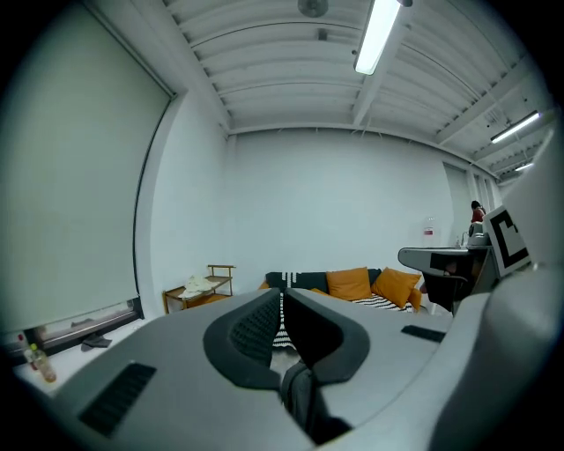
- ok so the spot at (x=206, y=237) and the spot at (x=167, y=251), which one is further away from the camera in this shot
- The spot at (x=206, y=237).
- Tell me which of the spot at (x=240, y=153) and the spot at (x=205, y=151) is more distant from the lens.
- The spot at (x=240, y=153).
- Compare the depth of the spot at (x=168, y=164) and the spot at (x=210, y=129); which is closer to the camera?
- The spot at (x=168, y=164).
